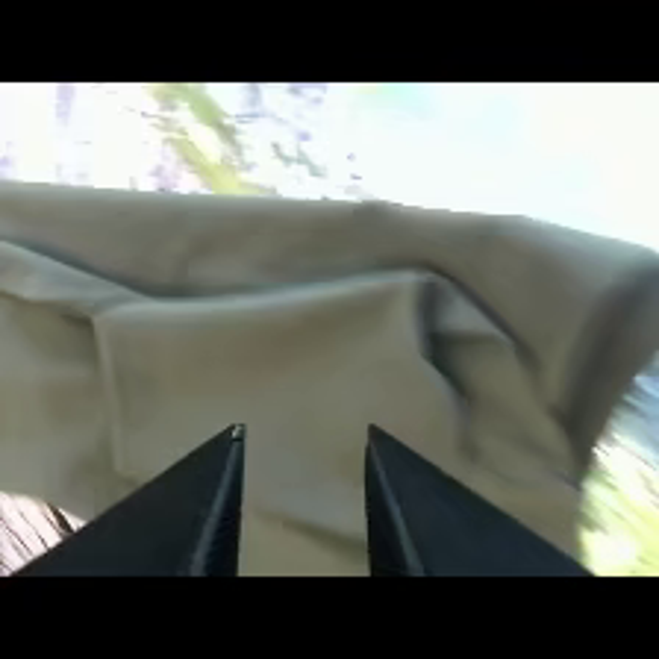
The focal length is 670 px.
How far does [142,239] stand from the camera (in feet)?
1.126

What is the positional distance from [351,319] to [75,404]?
0.546ft

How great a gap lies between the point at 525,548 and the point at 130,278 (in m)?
0.281

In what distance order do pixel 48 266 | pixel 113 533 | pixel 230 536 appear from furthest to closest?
pixel 48 266 > pixel 230 536 > pixel 113 533

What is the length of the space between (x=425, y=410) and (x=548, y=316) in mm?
63

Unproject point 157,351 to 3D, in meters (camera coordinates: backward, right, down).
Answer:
(-0.331, -0.063, -0.007)

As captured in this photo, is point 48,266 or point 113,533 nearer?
point 113,533

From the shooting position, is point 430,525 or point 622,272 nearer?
point 430,525

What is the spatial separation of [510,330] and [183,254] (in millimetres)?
160

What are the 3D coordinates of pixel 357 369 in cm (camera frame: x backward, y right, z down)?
(-30.0, 3.2, 0.1)

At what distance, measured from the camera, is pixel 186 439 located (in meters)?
0.340

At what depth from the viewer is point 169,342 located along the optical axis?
1.076 feet

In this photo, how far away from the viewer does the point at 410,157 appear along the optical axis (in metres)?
0.317

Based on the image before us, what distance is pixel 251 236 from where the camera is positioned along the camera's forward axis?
0.321 m

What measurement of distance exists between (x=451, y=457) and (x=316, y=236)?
115 mm

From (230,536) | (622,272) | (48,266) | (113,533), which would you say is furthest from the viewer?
(48,266)

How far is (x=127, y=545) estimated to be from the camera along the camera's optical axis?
0.103m

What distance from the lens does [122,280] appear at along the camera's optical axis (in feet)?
1.154

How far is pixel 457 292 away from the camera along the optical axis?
0.934 ft

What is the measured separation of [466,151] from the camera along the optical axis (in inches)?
11.99

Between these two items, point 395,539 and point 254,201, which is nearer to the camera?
point 395,539

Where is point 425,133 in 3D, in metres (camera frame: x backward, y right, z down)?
(-0.312, 0.064, -0.108)

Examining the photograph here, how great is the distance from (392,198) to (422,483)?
8.83 inches
